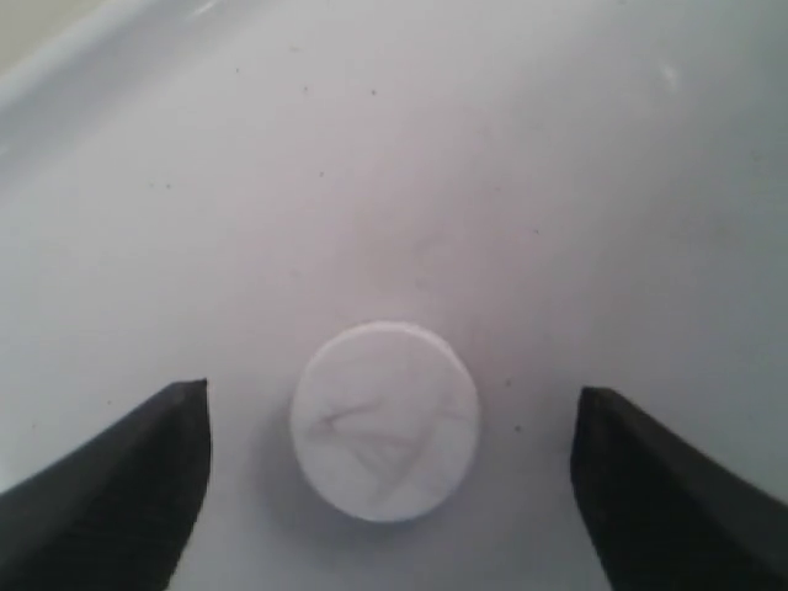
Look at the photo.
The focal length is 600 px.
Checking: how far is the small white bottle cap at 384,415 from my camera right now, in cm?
13.0 cm or so.

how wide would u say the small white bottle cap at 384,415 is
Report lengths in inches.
My estimate is 1.6 in.

